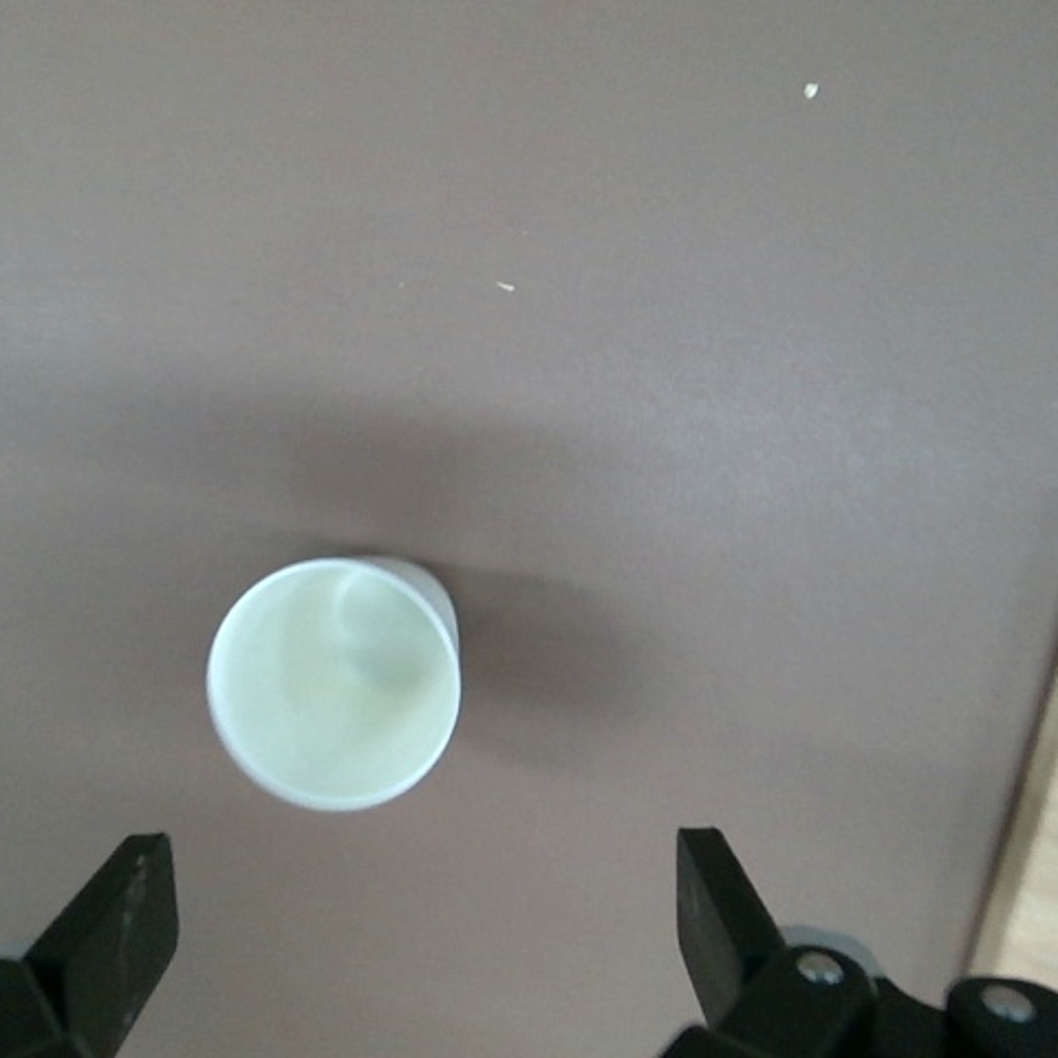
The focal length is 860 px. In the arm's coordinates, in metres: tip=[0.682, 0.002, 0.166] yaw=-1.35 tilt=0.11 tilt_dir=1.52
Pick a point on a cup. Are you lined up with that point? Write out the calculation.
Cup: pixel (336, 662)
Where the gripper would land: (496, 649)
Offset right in the picture ≈ -0.063 m
Offset up in the picture ≈ -0.005 m
Picture right, in the arm's axes = (cos(yaw), sin(yaw)) = (cos(-1.35), sin(-1.35)) = (0.219, -0.976)
Picture up, in the arm's axes = (-sin(yaw), cos(yaw)) = (0.976, 0.219)
Move = offset right * picture right + offset up * picture up = -0.063 * (0.219, -0.976) + (-0.005) * (0.976, 0.219) = (-0.019, 0.060) m
Target = tip + move = (0.682, 0.002) + (-0.019, 0.060) = (0.663, 0.062) m
Distance to move = sqrt((-0.019)^2 + 0.060^2) = 0.063 m
Lined up (within 0.02 m)? 0.063 >= 0.02, so no
